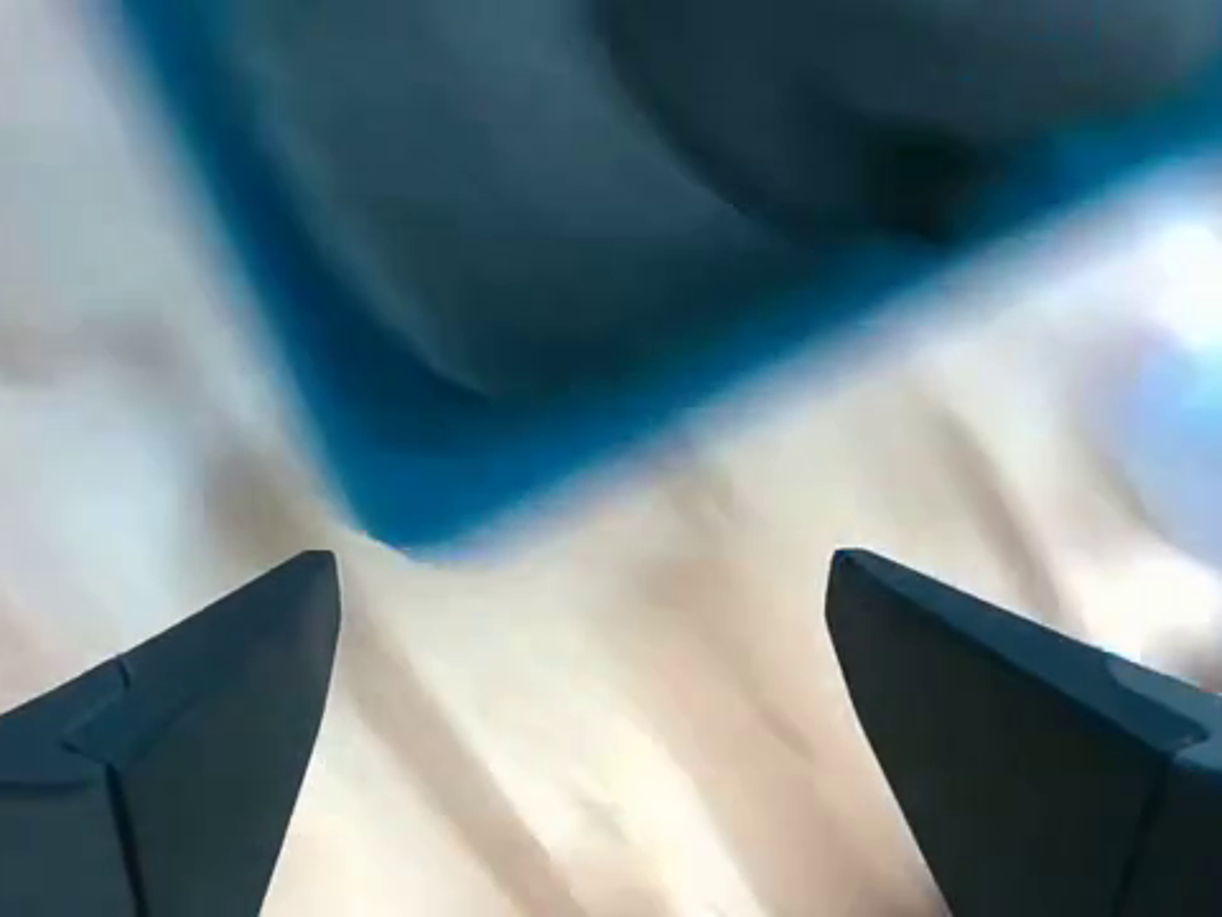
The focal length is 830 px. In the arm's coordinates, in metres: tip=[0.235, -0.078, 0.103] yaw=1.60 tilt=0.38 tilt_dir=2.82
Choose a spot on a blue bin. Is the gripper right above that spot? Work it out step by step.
Blue bin: pixel (436, 457)
Where the gripper would land: (508, 528)
Error right in the image ≈ -0.019 m
Error up in the image ≈ 0.020 m
Image right, in the arm's axes = (cos(yaw), sin(yaw)) = (cos(1.60), sin(1.60)) = (-0.029, 1.000)
Image up, in the arm's axes = (-sin(yaw), cos(yaw)) = (-1.000, -0.029)
Move = error right × image right + error up × image up = -0.019 × (-0.029, 1.000) + 0.020 × (-1.000, -0.029) = (-0.019, -0.020) m
Goal = tip + move = (0.235, -0.078) + (-0.019, -0.020) = (0.216, -0.098) m
Distance to move = √((-0.019)² + (-0.020)²) = 0.028 m
Lined up (within 0.02 m)? 0.028 ≥ 0.02, so no
